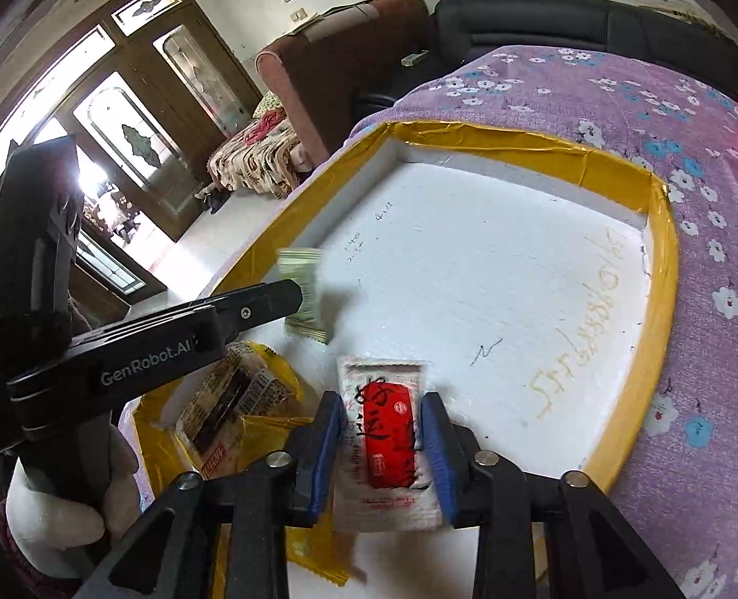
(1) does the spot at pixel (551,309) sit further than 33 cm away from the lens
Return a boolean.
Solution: false
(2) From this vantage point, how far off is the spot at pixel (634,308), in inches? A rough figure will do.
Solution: Estimated at 5 in.
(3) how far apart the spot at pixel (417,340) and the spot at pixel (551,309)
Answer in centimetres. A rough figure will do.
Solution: Approximately 7 cm.
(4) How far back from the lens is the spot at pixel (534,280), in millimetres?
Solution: Roughly 152 mm.
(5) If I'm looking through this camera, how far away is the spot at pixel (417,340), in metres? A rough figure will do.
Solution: 0.16 m, roughly.
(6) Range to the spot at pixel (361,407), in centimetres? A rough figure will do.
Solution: Depth: 11 cm.
